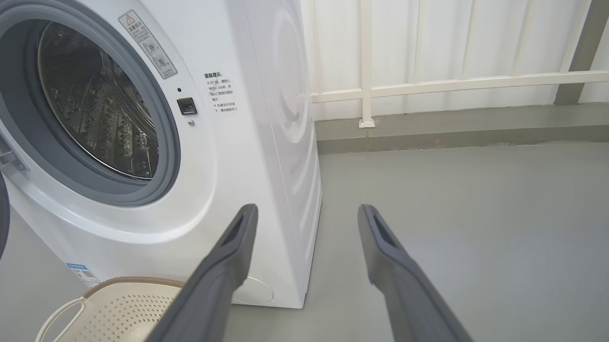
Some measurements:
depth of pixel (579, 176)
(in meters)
0.793 meters, roughly.
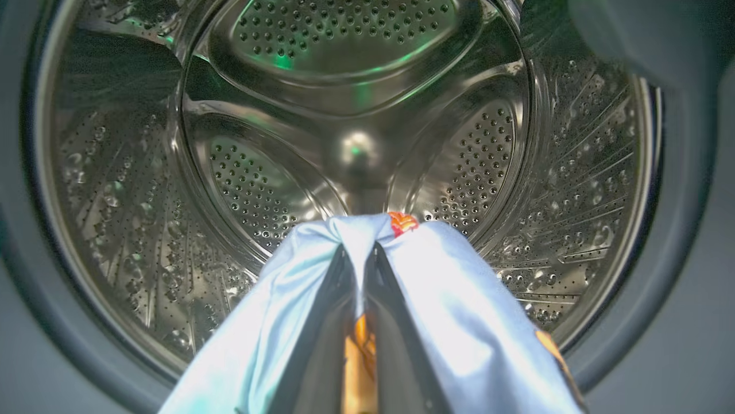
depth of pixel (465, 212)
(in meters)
0.398 meters, roughly.
